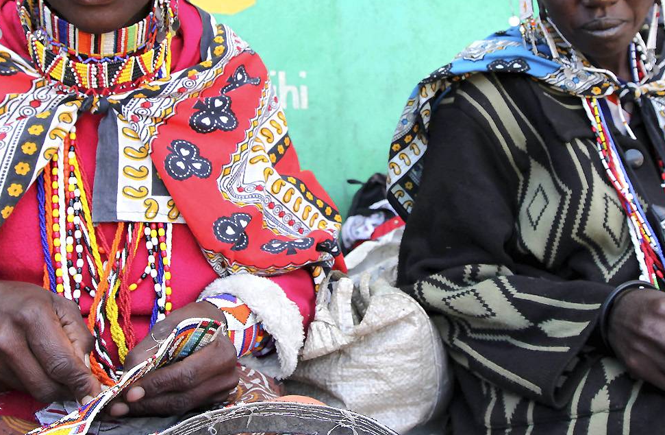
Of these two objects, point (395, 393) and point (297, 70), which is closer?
point (395, 393)

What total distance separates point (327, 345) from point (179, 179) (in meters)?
0.47

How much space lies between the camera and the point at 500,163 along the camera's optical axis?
5.83 ft

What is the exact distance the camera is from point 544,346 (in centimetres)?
158

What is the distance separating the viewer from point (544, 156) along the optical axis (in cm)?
178

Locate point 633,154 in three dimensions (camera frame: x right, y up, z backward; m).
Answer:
(0.68, 0.14, -1.81)

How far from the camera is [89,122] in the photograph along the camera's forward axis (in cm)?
168

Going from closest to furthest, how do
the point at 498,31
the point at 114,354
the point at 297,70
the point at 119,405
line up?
1. the point at 119,405
2. the point at 114,354
3. the point at 498,31
4. the point at 297,70

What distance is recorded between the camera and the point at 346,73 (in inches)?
148

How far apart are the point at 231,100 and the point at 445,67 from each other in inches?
20.0

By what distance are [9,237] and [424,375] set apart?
0.92 m

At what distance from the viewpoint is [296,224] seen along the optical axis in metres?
1.82

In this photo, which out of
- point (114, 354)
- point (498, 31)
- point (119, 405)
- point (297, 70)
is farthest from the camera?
point (297, 70)

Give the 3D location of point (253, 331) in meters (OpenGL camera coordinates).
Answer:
(-0.16, -0.22, -1.63)

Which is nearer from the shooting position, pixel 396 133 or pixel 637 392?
pixel 637 392

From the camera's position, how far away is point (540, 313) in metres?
1.61

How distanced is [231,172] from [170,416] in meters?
0.55

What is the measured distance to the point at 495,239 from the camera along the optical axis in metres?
1.71

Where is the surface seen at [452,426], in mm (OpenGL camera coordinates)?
(268, -462, -1831)

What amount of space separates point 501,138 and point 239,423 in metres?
0.88

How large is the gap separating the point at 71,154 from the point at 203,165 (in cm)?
26

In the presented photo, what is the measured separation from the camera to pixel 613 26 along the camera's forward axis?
1.79m

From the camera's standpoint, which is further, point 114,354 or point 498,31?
point 498,31
